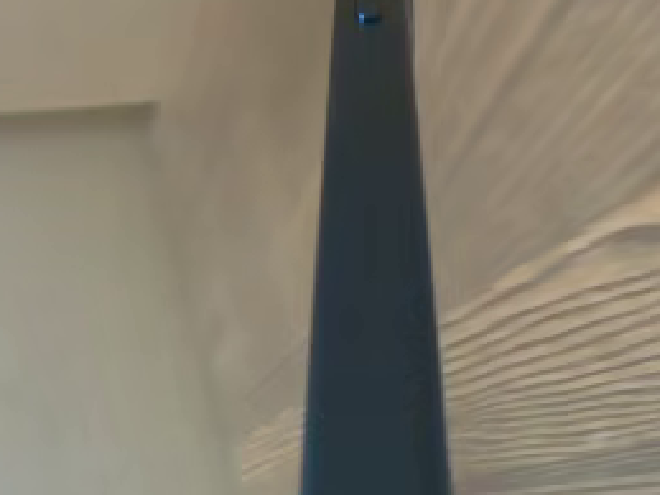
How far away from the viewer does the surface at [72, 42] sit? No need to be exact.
77 cm

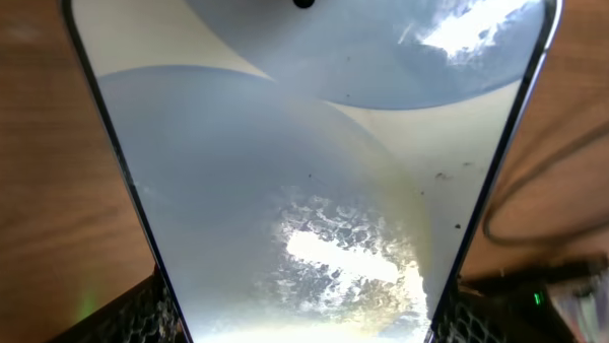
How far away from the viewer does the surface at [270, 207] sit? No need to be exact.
7 cm

